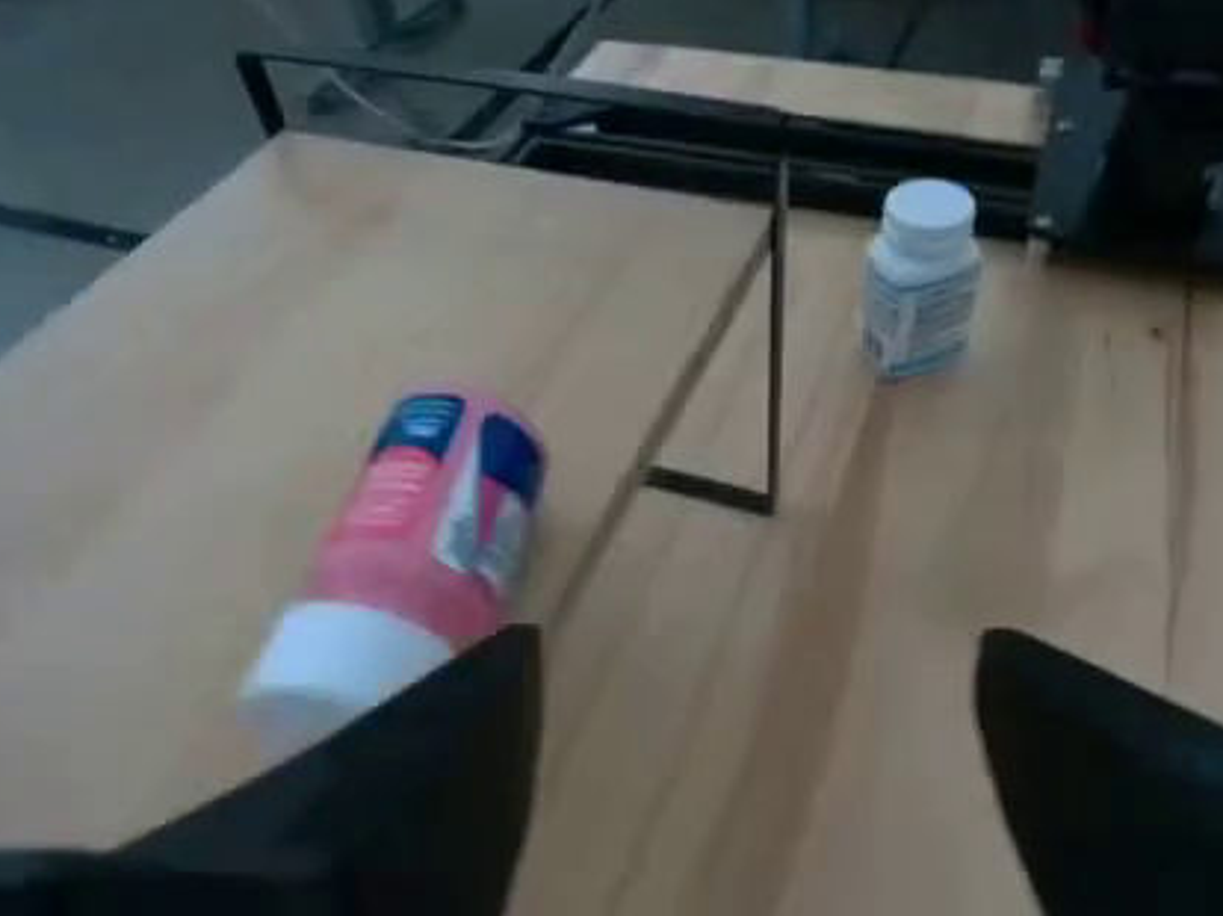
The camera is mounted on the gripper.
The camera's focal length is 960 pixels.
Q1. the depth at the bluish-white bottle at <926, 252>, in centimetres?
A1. The depth is 42.2 centimetres.

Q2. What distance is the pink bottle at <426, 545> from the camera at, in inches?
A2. About 7.0 inches from the camera.

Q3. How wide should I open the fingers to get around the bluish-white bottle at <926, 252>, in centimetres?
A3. It's about 5.2 centimetres across.

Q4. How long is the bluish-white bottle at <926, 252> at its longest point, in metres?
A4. Roughly 0.087 metres at its longest.

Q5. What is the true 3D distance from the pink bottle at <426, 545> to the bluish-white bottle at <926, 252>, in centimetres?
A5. Close to 31.2 centimetres.

